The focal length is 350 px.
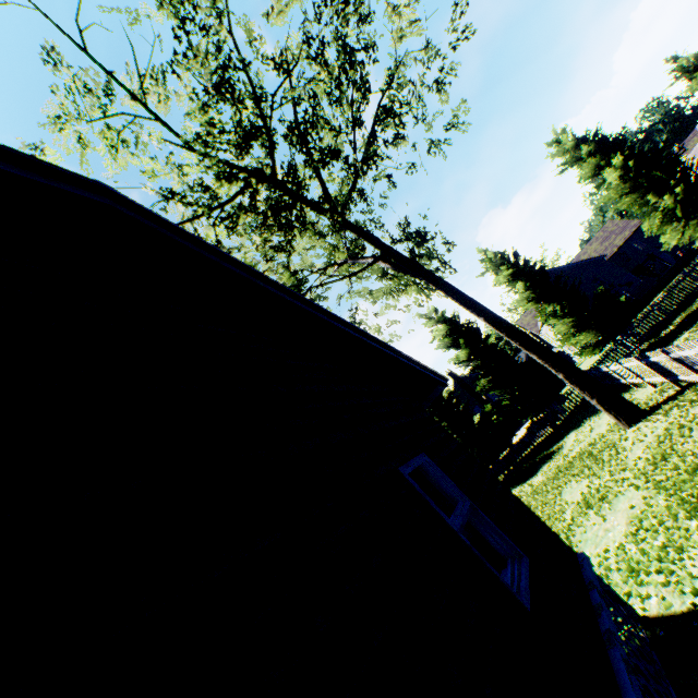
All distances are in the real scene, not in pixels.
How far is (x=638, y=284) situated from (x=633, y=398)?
3782cm

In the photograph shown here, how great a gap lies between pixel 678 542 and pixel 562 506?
5538 millimetres

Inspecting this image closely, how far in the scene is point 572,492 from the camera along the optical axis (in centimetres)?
1105

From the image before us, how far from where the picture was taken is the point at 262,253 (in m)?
17.7

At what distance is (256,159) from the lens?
12156mm

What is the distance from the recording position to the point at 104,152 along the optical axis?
1241 cm

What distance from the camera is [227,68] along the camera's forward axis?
464 inches

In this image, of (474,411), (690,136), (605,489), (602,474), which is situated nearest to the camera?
(605,489)

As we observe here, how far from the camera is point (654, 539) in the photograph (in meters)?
6.05

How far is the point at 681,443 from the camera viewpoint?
7.83m

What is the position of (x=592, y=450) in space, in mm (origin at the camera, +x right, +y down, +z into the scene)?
(8649, 3618, 12383)

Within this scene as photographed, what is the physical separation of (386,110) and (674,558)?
1444 cm

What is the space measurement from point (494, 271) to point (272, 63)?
21.4m

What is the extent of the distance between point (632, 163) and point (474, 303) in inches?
736

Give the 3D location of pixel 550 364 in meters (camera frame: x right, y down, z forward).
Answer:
(7.33, 0.58, 12.71)

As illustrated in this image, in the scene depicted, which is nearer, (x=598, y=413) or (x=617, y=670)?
(x=617, y=670)

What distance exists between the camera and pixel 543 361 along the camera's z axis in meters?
12.8

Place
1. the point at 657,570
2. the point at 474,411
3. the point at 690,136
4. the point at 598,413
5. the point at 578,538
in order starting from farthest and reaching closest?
the point at 690,136, the point at 474,411, the point at 598,413, the point at 578,538, the point at 657,570

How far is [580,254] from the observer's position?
5738 cm

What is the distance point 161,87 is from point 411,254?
11.7 metres

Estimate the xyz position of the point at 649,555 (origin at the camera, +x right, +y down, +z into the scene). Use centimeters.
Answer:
(496, 341, 576)

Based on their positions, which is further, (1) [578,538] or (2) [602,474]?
(2) [602,474]

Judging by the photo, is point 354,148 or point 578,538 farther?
point 354,148
